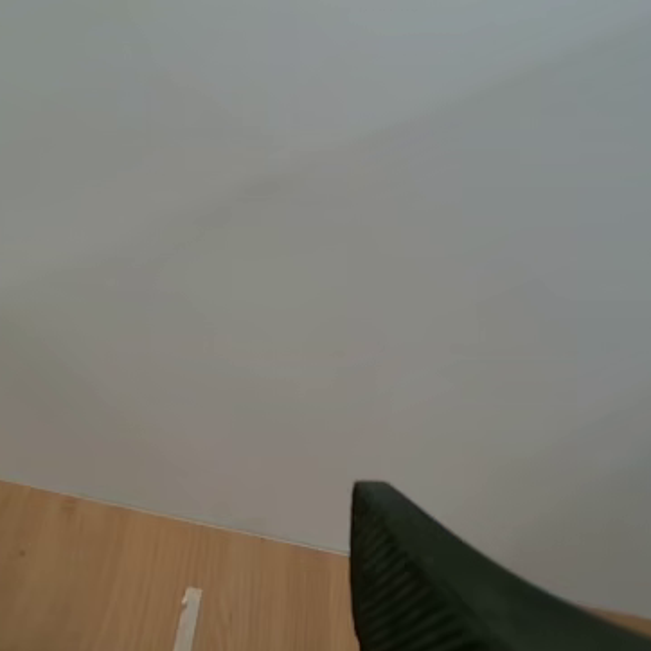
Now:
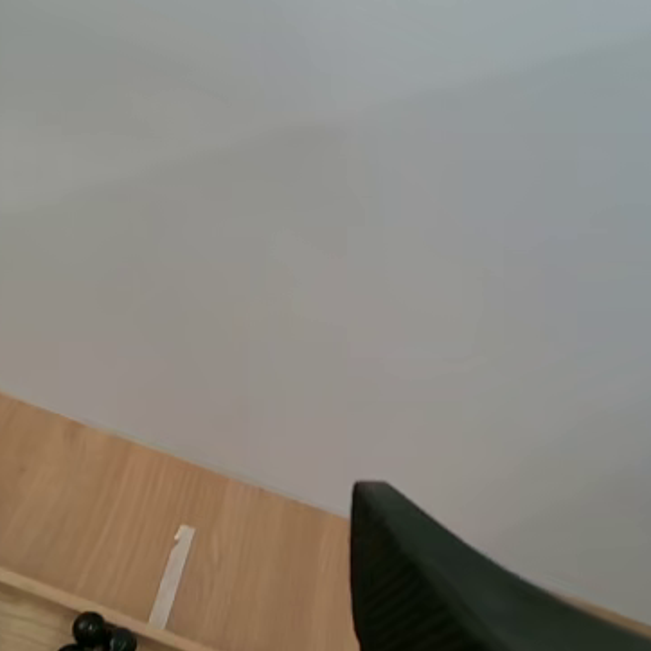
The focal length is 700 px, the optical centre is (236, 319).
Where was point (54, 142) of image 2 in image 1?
[11, 229]
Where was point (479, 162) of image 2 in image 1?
[419, 194]
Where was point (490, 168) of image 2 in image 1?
[430, 198]
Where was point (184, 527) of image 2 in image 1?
[190, 590]
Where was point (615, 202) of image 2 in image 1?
[555, 214]
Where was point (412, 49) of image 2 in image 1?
[337, 98]
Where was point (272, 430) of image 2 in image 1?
[265, 479]
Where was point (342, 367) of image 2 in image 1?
[323, 408]
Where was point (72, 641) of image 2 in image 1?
out of view
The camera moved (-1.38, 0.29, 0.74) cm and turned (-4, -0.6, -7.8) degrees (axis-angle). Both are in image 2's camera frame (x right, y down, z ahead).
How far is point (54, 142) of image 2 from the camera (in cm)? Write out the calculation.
Match in image 1: (11, 229)
Lens distortion: small
Without the rotation = (11, 229) rotated by (4, 0.6, 7.8) degrees = (34, 150)
Parallax in x = 34 − 54 = -20 px
Pixels from centre = 34 − 236 = -202 px
Depth = (focal length × move right − pixels from centre × move ahead) ÷ parallax = (700 × (-1.38) − (-202) × 0.74) ÷ (-20) = (-966 − (-149.48)) ÷ (-20) = -816.52 ÷ (-20) = 40.8 cm
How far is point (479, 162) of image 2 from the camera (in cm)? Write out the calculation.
Match in image 1: (419, 194)
Lens distortion: small
Without the rotation = (419, 194) rotated by (4, 0.6, 7.8) degrees = (448, 170)
Parallax in x = 448 − 479 = -31 px
Pixels from centre = 448 − 236 = 212 px
Depth = (focal length × move right − pixels from centre × move ahead) ÷ parallax = (700 × (-1.38) − 212 × 0.74) ÷ (-31) = (-966 − 156.88) ÷ (-31) = -1122.88 ÷ (-31) = 36.2 cm
